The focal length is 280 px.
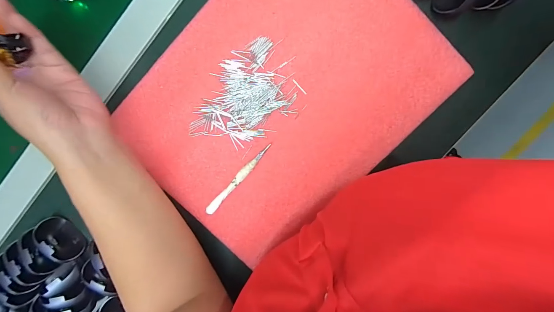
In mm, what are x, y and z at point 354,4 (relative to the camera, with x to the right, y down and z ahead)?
(83, -163, 303)

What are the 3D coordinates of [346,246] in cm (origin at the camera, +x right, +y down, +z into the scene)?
(5.5, 7.1, 22.3)

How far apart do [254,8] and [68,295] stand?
0.41 metres

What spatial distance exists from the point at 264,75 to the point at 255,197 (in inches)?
5.58

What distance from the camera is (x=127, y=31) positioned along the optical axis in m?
0.32

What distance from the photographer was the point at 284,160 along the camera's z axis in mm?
328

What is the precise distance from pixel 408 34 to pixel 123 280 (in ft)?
1.29

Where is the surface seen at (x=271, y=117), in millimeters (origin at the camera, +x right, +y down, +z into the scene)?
(-7, -45, 324)

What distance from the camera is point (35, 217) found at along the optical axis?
36.0cm

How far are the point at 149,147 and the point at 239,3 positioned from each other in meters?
0.19

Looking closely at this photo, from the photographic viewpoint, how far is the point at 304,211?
0.34 meters

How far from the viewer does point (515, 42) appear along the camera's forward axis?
312mm

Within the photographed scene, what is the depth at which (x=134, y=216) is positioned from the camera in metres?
0.27

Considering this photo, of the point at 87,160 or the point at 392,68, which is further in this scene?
the point at 392,68

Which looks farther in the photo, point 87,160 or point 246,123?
point 246,123

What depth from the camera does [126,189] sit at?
0.884ft

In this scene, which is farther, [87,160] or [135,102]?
[135,102]

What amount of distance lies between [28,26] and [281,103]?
244mm

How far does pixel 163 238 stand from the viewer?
292mm

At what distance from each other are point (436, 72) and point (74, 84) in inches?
14.67

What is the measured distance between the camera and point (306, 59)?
12.35 inches
